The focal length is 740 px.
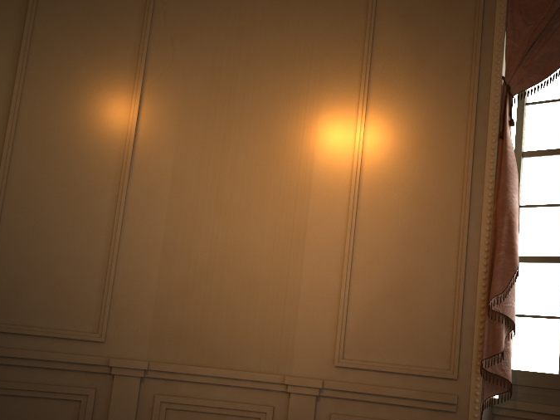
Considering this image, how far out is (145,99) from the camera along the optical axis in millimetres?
4531

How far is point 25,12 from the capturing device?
14.5 ft

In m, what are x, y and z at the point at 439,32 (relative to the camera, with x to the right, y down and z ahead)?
(0.95, -1.06, 4.39)

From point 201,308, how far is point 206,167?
85cm

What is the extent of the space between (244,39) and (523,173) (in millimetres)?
1886

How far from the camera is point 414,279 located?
4.13m

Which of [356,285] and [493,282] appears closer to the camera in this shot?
[493,282]

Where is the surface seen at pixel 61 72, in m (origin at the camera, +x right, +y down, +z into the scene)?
(-1.29, -0.81, 4.45)

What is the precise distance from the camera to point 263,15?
4662 mm

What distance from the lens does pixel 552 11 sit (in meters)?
4.02

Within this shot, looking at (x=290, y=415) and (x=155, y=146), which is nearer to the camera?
(x=290, y=415)

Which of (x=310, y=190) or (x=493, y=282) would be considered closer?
(x=493, y=282)

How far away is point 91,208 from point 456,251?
2.13 meters

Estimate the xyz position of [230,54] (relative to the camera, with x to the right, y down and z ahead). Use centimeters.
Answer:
(-31, -96, 462)

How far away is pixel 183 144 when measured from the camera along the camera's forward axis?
14.8ft

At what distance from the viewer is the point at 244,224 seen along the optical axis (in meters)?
4.42

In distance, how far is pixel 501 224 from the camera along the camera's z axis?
3844mm

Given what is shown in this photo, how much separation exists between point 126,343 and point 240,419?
79cm

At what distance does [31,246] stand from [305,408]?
71.2 inches

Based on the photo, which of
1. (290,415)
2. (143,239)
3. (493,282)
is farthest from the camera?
(143,239)

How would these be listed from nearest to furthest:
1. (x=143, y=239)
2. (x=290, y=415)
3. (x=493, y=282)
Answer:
(x=493, y=282) < (x=290, y=415) < (x=143, y=239)

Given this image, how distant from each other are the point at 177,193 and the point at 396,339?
1.55m

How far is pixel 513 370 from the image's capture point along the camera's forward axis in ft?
13.2
